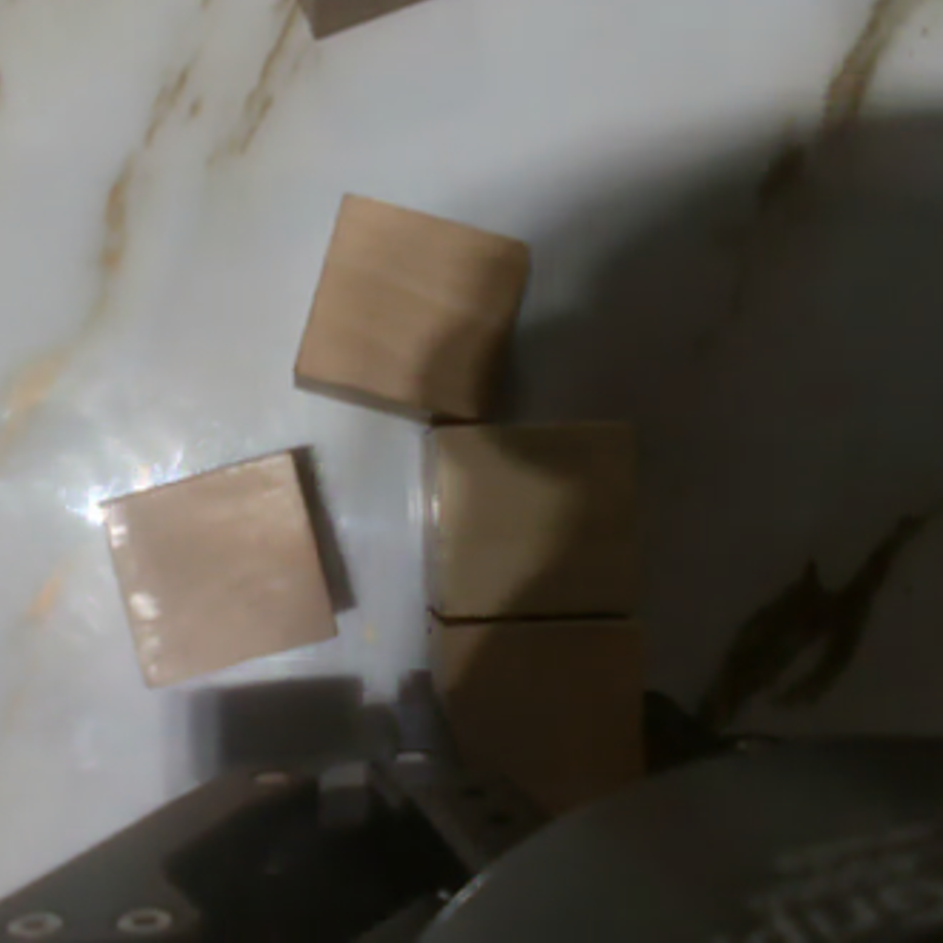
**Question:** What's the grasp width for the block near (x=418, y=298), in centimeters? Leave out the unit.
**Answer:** 3.0

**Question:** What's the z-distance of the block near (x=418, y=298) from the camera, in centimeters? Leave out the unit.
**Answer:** 19.6

